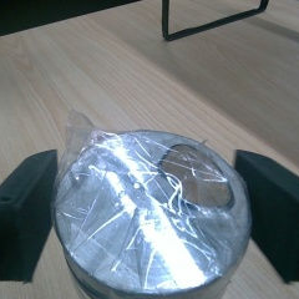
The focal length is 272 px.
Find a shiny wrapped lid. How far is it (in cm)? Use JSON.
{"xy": [151, 206], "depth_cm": 7.8}
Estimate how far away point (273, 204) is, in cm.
7.8
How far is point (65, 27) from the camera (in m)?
0.538
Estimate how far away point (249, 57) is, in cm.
41.2
